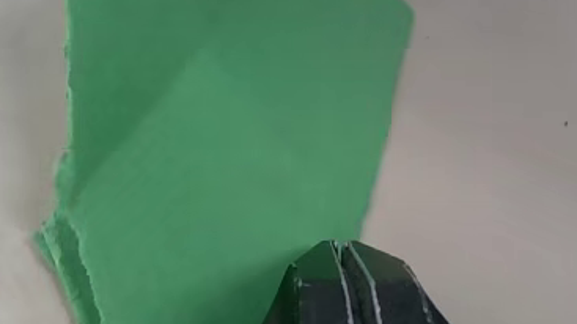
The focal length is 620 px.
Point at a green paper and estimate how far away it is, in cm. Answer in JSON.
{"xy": [236, 44], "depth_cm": 11.7}
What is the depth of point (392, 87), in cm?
13.5
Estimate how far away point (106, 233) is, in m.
0.089
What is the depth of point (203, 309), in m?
0.089
